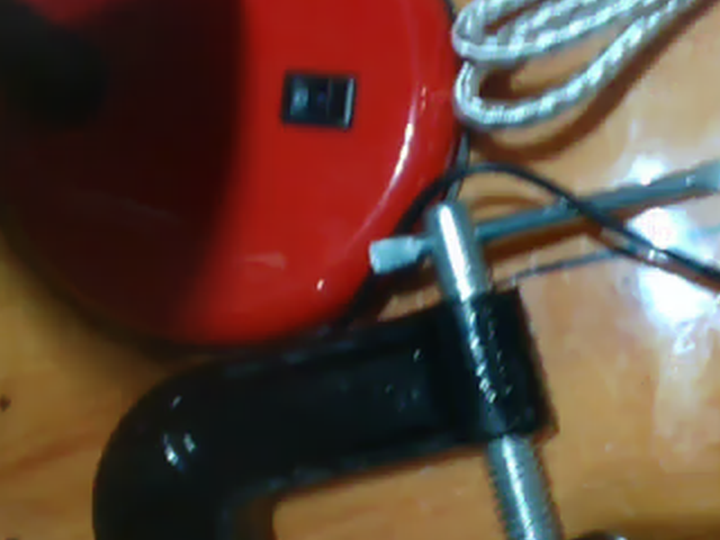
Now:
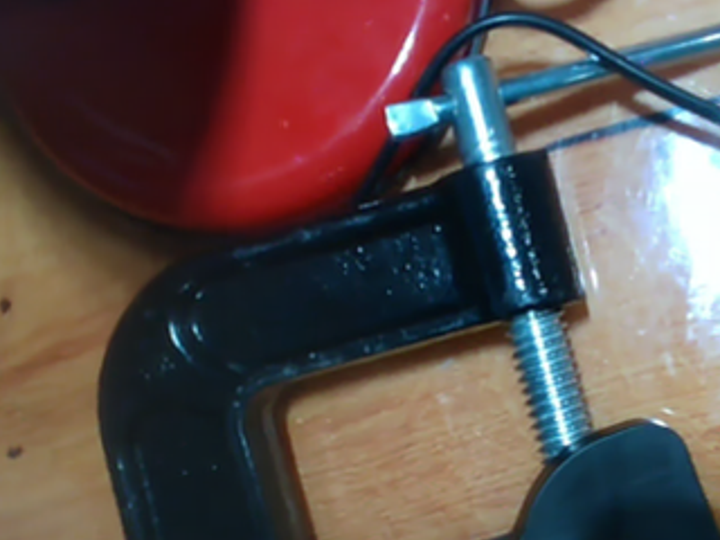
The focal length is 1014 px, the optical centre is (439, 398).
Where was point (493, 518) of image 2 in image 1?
out of view
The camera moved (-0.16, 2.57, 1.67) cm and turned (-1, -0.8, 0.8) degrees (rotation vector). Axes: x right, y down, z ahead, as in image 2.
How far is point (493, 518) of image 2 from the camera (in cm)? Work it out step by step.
Match in image 1: out of view, so can't triangulate
Depth by eye ≈ 27.7 cm
